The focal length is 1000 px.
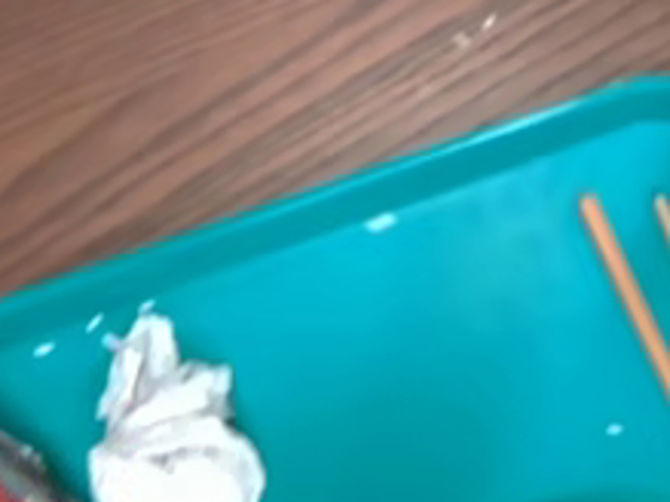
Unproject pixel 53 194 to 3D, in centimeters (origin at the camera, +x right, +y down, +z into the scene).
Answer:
(-10.3, -2.0, 40.4)

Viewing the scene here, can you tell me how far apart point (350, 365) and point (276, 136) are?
0.093 metres

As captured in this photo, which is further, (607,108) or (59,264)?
(59,264)

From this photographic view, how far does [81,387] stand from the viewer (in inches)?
15.33

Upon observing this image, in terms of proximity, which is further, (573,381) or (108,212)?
(108,212)

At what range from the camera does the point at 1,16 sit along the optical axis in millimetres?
414

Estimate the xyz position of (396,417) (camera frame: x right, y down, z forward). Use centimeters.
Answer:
(2.4, 6.3, 37.6)

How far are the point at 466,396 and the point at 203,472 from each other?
9.9 cm

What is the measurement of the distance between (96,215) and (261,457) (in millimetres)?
111

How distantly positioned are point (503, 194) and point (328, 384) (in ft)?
0.323

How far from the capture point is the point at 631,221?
376 millimetres

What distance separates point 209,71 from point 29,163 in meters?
0.076

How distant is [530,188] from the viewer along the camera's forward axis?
382 millimetres

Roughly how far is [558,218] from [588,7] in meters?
0.087

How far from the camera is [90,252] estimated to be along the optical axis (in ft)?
1.310

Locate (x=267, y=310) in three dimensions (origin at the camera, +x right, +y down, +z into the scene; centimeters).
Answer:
(-2.3, 2.3, 38.6)

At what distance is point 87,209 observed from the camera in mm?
402

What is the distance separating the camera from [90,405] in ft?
1.274

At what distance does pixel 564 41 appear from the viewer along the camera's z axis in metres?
0.392

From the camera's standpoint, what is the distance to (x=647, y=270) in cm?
37.3
